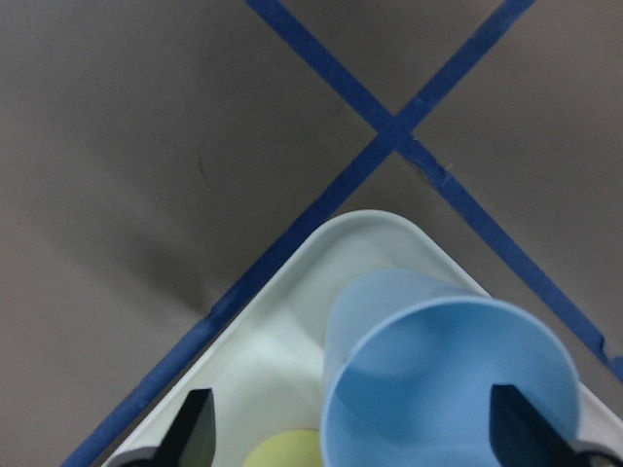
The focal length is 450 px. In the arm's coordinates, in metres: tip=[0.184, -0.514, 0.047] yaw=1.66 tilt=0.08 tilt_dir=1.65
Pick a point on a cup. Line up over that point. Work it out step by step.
Cup: pixel (419, 345)
Going straight down, the gripper lands at: (337, 360)
Offset right in the picture ≈ 0.038 m
Offset up in the picture ≈ 0.001 m
Picture right, in the arm's axes = (cos(yaw), sin(yaw)) = (cos(1.66), sin(1.66)) = (-0.089, 0.996)
Picture up, in the arm's axes = (-sin(yaw), cos(yaw)) = (-0.996, -0.089)
Move = offset right · picture right + offset up · picture up = 0.038 · (-0.089, 0.996) + 0.001 · (-0.996, -0.089) = (-0.004, 0.038) m
Target = tip + move = (0.184, -0.514) + (-0.004, 0.038) = (0.180, -0.476) m
Distance to move = √((-0.004)² + 0.038²) = 0.038 m
Lined up already (within 0.02 m)? 0.038 ≥ 0.02, so no
